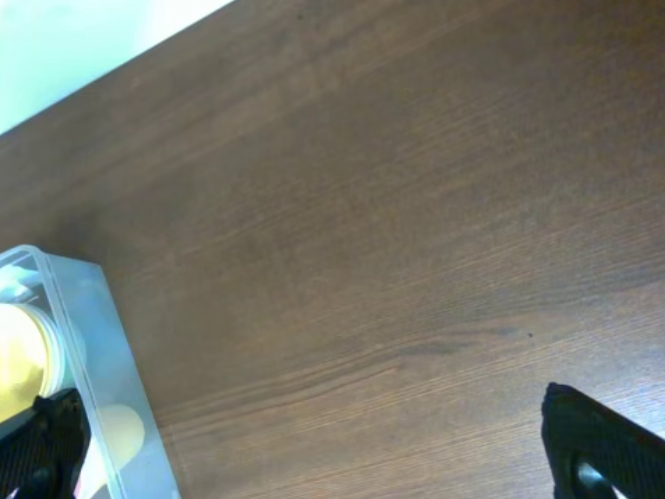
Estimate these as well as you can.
pixel (247, 70) camera depth (cm):
47.2
depth to pixel (510, 393) (cm):
39.1
which nearer pixel (463, 103) or pixel (135, 67):
pixel (463, 103)
pixel (647, 450) depth estimate (cm):
7.0
pixel (319, 278) range from camera (cm):
43.5
camera depth of pixel (385, 372) (cm):
41.3
